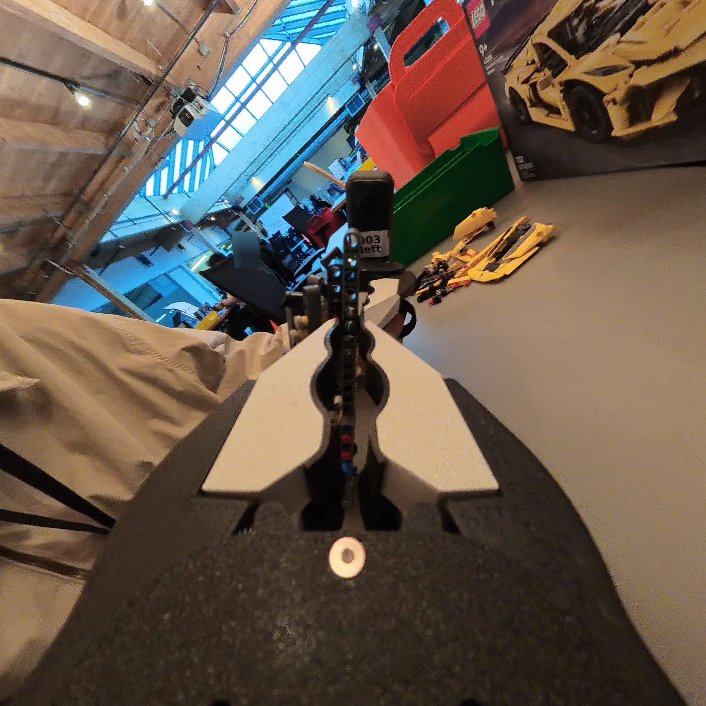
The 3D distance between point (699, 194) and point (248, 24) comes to five hundred sixty-four centimetres.
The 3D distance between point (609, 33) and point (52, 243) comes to six hundred eighty-five centimetres.
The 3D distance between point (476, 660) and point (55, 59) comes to five hundred eleven centimetres.
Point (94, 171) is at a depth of four hundred nine centimetres.
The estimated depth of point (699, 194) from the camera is twenty-six centimetres.
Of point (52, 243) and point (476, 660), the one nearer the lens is point (476, 660).
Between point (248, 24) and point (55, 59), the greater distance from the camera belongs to point (248, 24).
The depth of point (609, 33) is twenty-eight centimetres.
